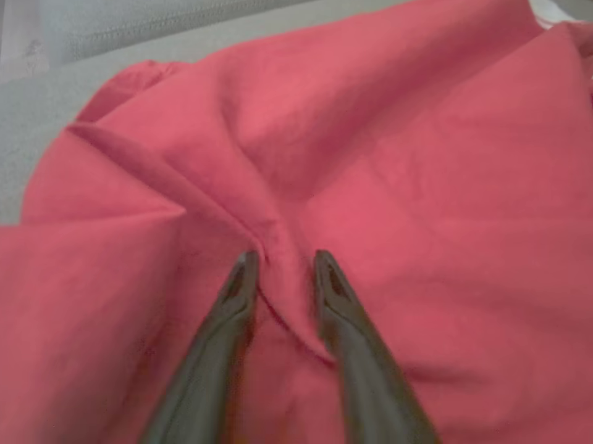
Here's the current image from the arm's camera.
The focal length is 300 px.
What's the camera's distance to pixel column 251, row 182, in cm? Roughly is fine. 10
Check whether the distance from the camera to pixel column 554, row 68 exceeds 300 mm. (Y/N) N
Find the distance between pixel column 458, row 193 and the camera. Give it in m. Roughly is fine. 0.13
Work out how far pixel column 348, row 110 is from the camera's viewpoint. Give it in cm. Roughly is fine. 13
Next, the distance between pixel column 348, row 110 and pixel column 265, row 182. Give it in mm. 51
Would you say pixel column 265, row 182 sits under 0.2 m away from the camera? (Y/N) Y
